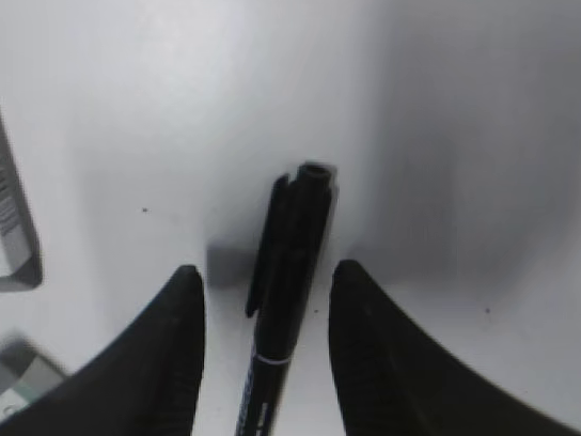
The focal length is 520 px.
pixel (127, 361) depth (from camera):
8.0 cm
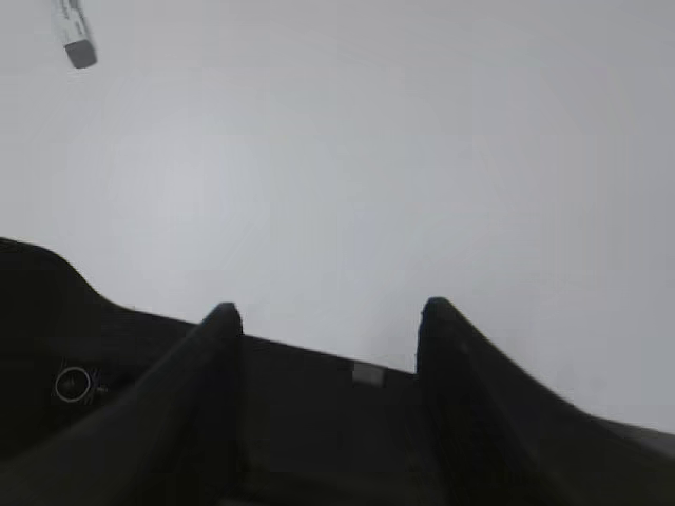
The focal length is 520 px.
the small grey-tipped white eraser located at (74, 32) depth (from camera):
32.4 cm
